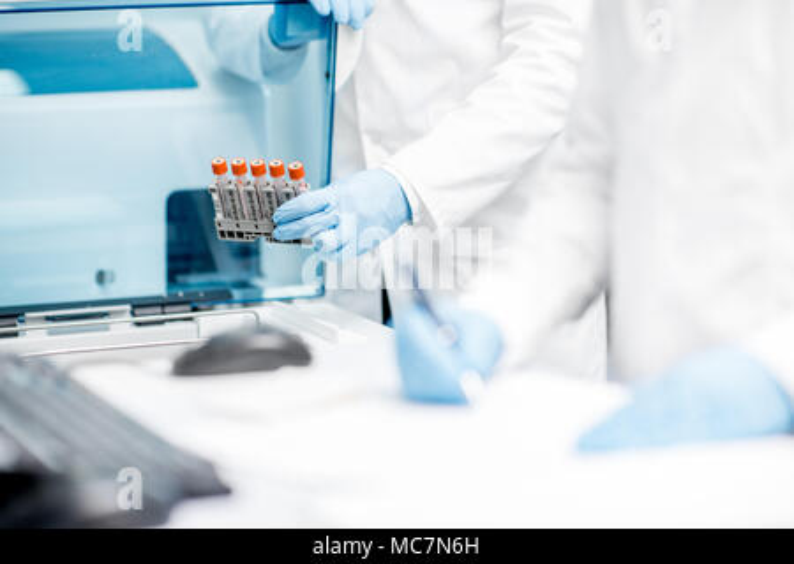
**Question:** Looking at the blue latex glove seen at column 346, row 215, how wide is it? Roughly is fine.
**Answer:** Around 8 cm, I'd say.

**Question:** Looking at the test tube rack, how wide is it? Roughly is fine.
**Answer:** Around 11 cm, I'd say.

